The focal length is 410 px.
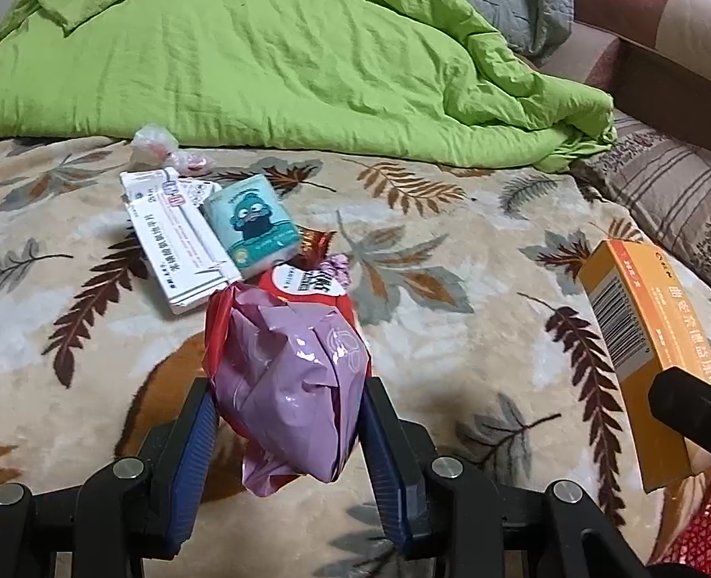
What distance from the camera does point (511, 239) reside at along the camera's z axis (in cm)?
45.3

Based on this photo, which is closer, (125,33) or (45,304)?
(45,304)

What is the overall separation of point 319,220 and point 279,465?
1.028 ft

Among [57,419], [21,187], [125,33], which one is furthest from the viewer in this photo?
[125,33]

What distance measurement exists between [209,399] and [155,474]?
0.032 meters

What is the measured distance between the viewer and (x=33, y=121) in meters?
0.406

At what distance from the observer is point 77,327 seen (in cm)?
22.8

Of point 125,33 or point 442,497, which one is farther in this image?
point 125,33

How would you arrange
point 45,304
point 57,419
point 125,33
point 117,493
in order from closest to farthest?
point 117,493 < point 57,419 < point 45,304 < point 125,33

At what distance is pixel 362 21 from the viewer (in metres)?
0.619

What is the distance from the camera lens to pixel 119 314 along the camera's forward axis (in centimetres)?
24.9

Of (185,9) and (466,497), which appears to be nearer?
(466,497)

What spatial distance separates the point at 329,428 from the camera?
9.7 cm

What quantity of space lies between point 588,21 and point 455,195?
0.868 meters

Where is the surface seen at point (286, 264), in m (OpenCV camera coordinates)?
(-0.050, -0.018, 0.299)

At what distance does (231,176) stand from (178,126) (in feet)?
0.417

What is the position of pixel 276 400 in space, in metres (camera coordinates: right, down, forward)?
(-0.018, 0.026, 0.094)

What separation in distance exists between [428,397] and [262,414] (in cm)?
17.0

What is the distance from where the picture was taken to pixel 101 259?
28.3 cm

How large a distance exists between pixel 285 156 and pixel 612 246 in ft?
1.466

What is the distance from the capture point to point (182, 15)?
481 millimetres

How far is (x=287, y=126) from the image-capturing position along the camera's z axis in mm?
523

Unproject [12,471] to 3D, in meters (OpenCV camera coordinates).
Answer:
(-0.167, 0.095, 0.138)
